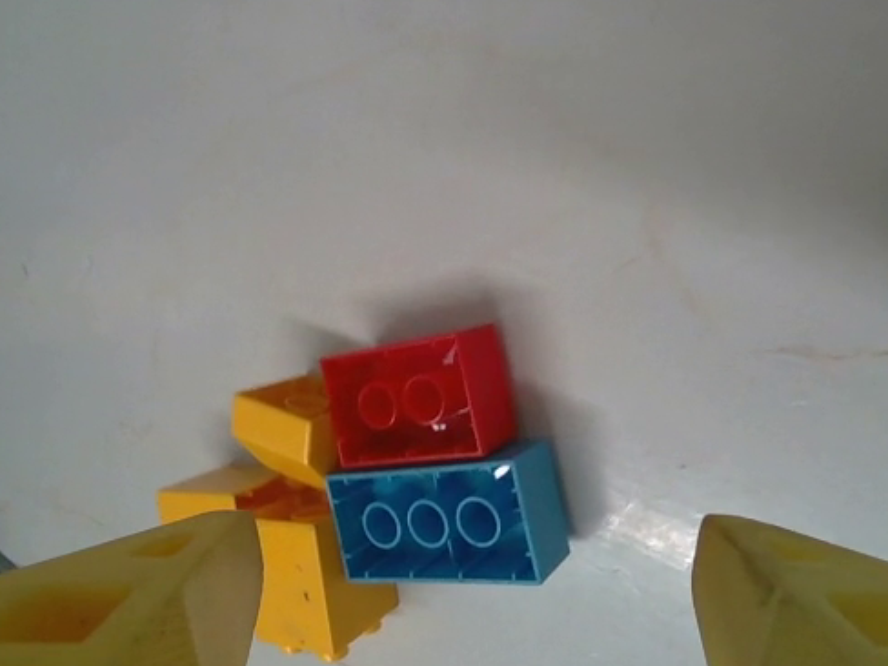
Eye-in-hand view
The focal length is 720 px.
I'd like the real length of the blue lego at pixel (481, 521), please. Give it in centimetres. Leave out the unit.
6.5
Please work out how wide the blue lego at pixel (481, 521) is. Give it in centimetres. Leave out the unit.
3.0
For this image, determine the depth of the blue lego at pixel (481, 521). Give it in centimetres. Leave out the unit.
18.4
